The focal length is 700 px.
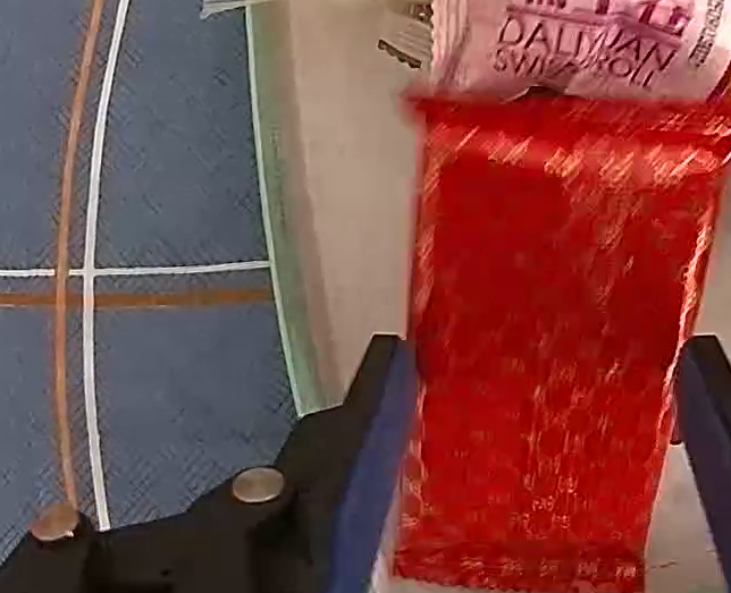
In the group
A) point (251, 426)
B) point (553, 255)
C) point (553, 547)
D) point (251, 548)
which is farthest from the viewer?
point (251, 426)

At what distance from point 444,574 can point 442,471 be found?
1.26 inches

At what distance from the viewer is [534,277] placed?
4.69 inches

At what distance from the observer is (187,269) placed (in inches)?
7.03

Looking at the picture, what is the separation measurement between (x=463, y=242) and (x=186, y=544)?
6.9 centimetres

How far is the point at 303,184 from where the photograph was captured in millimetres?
173

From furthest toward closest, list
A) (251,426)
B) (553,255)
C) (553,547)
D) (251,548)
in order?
(251,426) → (553,547) → (553,255) → (251,548)

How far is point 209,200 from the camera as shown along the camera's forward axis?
18.0 centimetres

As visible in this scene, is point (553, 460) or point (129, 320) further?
point (129, 320)

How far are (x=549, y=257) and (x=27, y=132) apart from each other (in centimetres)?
15.8

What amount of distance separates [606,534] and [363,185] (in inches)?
3.97

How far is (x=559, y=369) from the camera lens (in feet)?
0.410

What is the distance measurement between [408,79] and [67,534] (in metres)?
0.137

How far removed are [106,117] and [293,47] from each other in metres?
0.059

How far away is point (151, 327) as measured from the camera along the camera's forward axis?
7.02 inches

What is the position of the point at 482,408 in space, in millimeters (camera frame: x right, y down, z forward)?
(22, 22, 131)

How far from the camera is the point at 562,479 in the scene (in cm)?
13.5

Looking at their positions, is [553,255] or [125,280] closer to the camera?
[553,255]

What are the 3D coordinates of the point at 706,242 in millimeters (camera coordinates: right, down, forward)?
(58, -8, 109)

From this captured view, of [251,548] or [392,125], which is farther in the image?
[392,125]

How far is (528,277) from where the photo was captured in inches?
4.70

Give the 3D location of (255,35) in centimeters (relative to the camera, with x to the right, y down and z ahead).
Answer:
(-2.7, -5.8, 15.2)

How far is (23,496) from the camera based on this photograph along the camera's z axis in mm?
179
